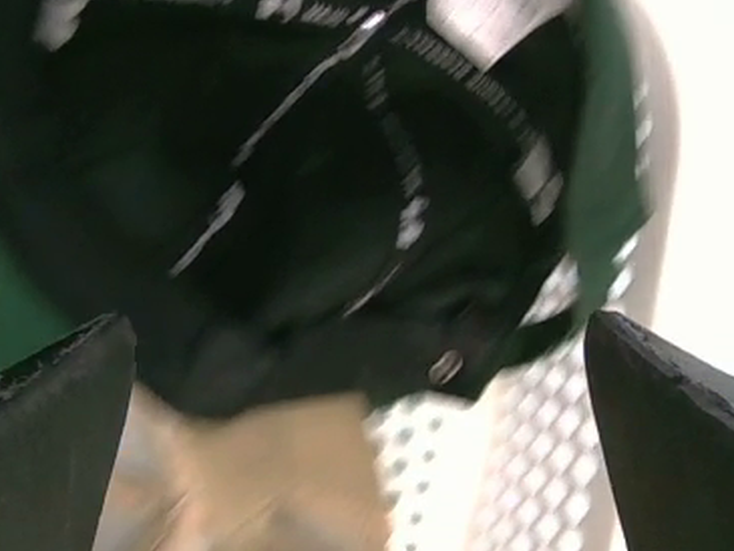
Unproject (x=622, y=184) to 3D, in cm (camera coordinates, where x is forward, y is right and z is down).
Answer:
(20.3, 6.6, -2.4)

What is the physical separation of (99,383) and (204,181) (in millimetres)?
112

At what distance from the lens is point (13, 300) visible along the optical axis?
0.19 meters

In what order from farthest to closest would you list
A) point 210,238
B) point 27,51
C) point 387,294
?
point 387,294 → point 210,238 → point 27,51

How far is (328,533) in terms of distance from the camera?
266mm

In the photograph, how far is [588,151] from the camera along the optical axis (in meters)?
0.19

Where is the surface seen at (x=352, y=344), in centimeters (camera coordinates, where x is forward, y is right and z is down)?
(25.6, -0.5, 2.2)

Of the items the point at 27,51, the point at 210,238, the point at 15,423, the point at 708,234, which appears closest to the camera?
the point at 15,423

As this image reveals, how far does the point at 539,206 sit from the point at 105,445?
0.18 m

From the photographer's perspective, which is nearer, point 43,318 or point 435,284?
point 43,318

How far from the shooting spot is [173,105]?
22.7 cm

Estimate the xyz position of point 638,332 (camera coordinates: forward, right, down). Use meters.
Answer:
(0.132, 0.045, 0.009)

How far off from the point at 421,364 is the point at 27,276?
0.14 m

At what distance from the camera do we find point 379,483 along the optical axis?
276 mm

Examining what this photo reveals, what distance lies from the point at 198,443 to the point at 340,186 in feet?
0.30

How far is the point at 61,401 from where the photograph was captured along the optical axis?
11.4cm

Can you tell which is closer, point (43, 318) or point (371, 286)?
point (43, 318)

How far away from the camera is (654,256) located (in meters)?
0.32

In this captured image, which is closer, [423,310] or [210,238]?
[210,238]

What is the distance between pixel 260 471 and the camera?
25.2 cm

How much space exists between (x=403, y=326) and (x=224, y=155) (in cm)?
8.2

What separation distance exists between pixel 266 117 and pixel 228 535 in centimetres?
13.5

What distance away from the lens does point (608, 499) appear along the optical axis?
23.6 cm
